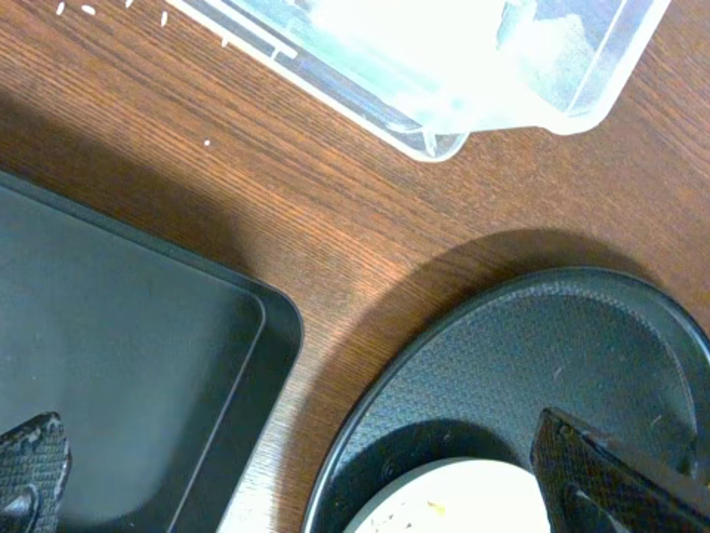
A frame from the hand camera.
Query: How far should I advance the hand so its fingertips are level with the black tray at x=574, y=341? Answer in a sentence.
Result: The forward offset of the black tray at x=574, y=341 from the gripper's fingertips along the approach axis is 208 millimetres.
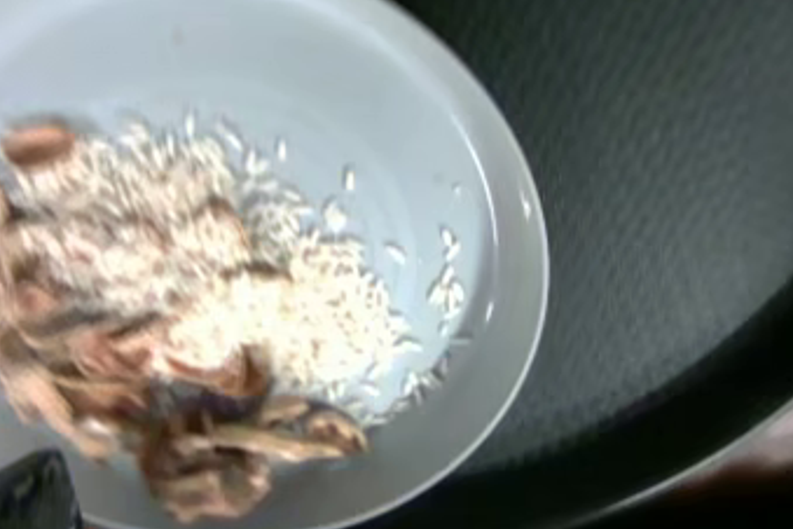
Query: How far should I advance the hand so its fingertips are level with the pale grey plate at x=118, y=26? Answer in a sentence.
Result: The forward offset of the pale grey plate at x=118, y=26 from the gripper's fingertips along the approach axis is 120 millimetres.
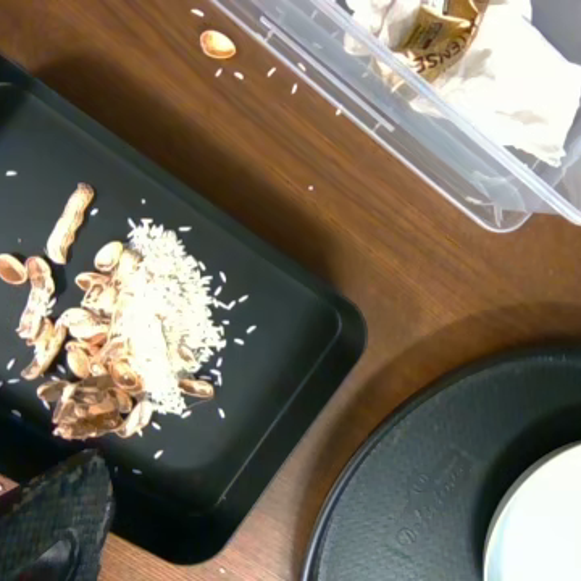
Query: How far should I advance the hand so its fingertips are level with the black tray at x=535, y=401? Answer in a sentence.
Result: The forward offset of the black tray at x=535, y=401 from the gripper's fingertips along the approach axis is 238 millimetres.
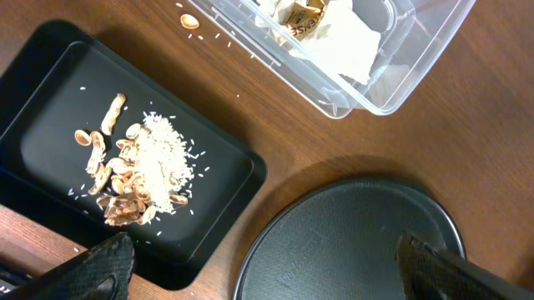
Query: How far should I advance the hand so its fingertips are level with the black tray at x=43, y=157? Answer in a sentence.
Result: The forward offset of the black tray at x=43, y=157 from the gripper's fingertips along the approach axis is 194 millimetres.
